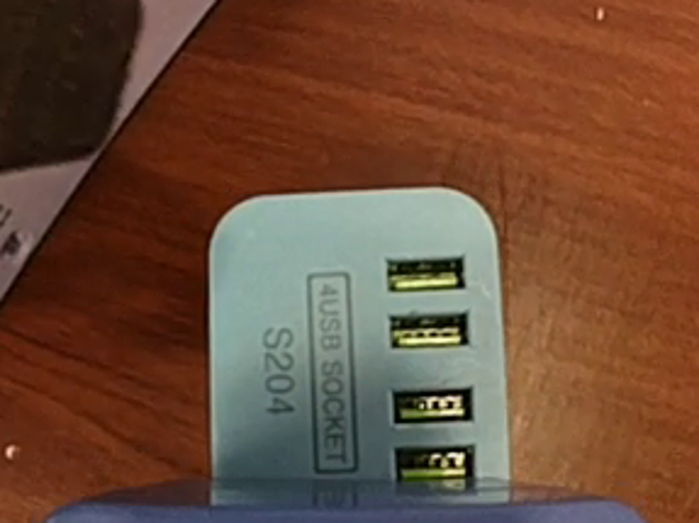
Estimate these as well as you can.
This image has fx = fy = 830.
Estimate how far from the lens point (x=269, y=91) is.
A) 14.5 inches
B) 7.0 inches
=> B
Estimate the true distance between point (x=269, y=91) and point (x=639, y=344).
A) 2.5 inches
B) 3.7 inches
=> B
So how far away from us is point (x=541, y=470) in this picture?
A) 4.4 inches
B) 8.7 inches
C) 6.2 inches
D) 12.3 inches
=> C
